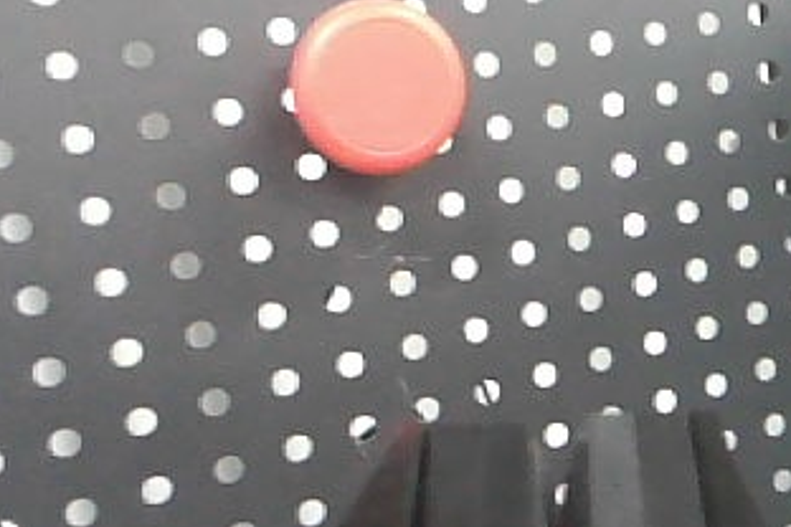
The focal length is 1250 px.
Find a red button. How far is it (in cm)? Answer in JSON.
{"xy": [376, 74], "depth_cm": 27.7}
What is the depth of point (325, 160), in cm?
29.5
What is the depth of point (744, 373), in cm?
34.2
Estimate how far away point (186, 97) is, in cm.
28.0
